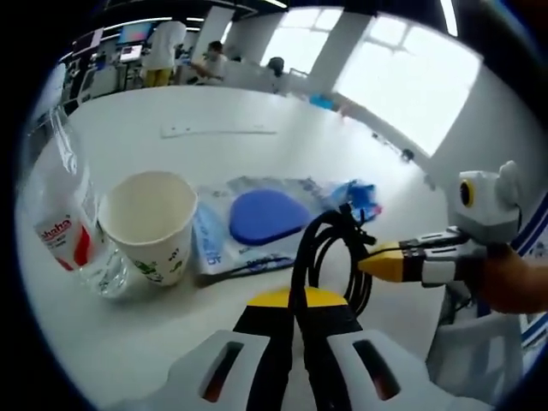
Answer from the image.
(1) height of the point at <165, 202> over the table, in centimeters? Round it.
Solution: Approximately 7 cm
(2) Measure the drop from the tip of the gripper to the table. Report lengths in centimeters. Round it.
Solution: Approximately 6 cm
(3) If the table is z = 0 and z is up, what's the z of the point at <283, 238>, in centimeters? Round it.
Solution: Approximately 0 cm
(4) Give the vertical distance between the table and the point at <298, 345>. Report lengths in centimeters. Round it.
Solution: Approximately 0 cm
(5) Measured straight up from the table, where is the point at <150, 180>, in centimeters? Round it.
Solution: Approximately 8 cm
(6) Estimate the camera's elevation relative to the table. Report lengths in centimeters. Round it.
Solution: Approximately 17 cm
